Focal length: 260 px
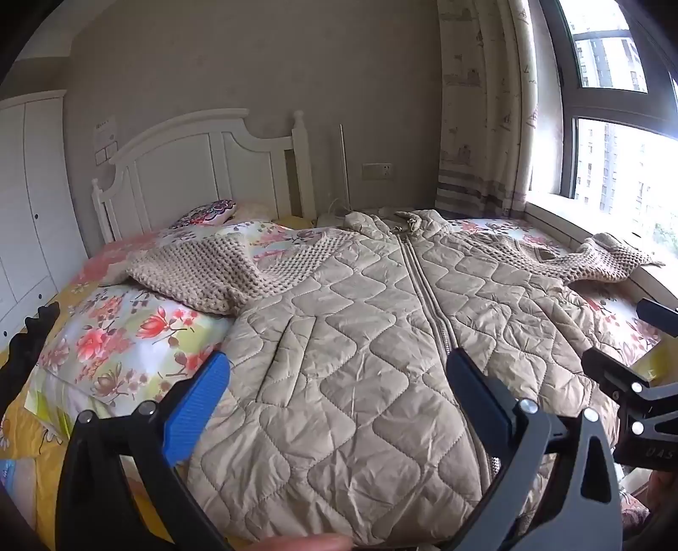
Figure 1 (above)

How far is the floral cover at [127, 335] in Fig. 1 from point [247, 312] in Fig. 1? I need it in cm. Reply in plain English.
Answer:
A straight line from the floral cover at [127, 335] in Fig. 1 to point [247, 312] in Fig. 1 would be 19.7 cm long.
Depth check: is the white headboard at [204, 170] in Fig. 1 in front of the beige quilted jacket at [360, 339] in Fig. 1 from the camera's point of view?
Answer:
no
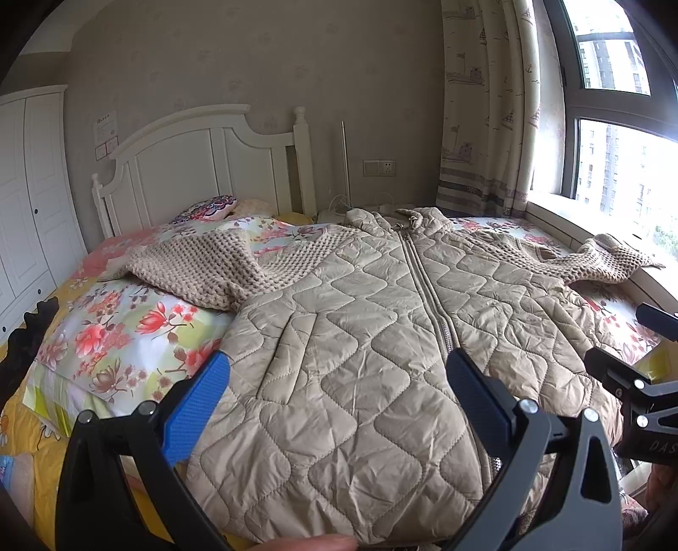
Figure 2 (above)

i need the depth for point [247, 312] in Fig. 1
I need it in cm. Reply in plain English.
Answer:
From where the picture was taken, point [247, 312] in Fig. 1 is about 33.0 cm away.
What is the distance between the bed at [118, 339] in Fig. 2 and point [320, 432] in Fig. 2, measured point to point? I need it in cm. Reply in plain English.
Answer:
The bed at [118, 339] in Fig. 2 and point [320, 432] in Fig. 2 are 31.2 cm apart.
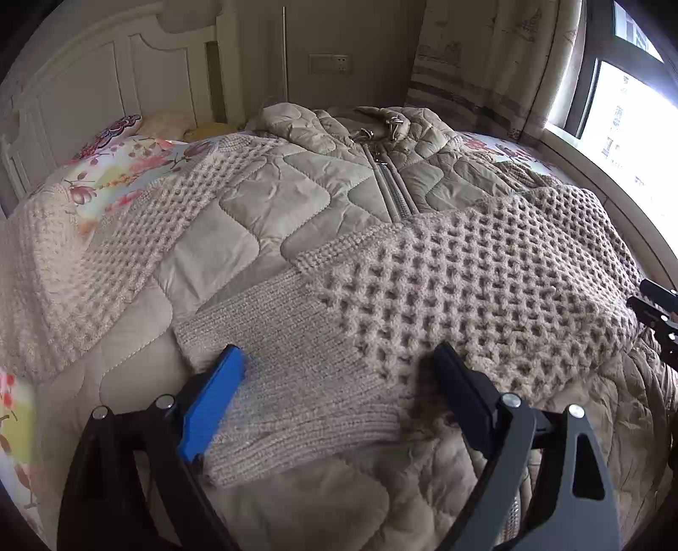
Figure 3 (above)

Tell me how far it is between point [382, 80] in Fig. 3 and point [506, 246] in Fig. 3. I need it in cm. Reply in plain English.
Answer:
The real-world distance between point [382, 80] in Fig. 3 and point [506, 246] in Fig. 3 is approximately 104.6 cm.
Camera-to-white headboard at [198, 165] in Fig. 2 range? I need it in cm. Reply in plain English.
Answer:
The depth of the white headboard at [198, 165] in Fig. 2 is 116.2 cm.
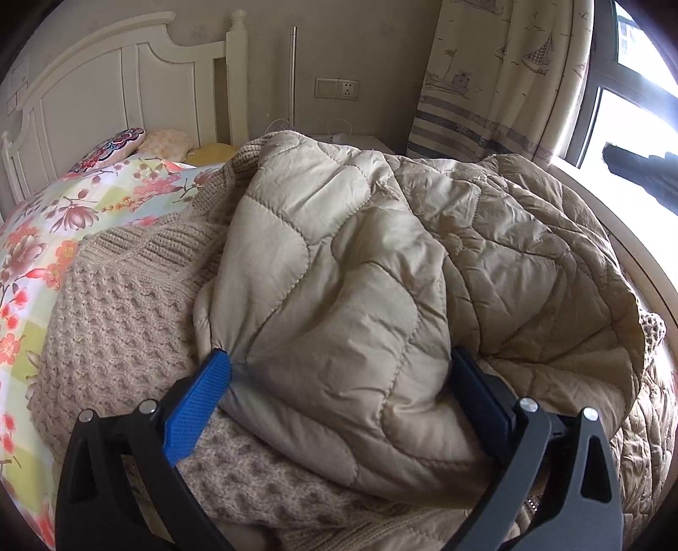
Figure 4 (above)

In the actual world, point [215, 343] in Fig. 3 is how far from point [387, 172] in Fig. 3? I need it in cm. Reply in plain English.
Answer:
The real-world distance between point [215, 343] in Fig. 3 and point [387, 172] in Fig. 3 is approximately 20.7 cm.
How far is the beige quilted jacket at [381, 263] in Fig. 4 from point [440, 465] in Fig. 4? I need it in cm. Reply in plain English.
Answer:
The distance of the beige quilted jacket at [381, 263] in Fig. 4 from point [440, 465] in Fig. 4 is about 7.6 cm.
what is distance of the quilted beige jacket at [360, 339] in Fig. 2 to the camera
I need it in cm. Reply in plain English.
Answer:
The quilted beige jacket at [360, 339] in Fig. 2 is at a depth of 27.8 cm.
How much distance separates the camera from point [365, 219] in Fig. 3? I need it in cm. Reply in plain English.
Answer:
The camera sees point [365, 219] in Fig. 3 at a depth of 18.5 cm.
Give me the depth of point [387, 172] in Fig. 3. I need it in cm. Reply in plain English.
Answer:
The estimated depth of point [387, 172] in Fig. 3 from the camera is 23.3 cm.
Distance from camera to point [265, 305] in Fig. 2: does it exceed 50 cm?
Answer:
no
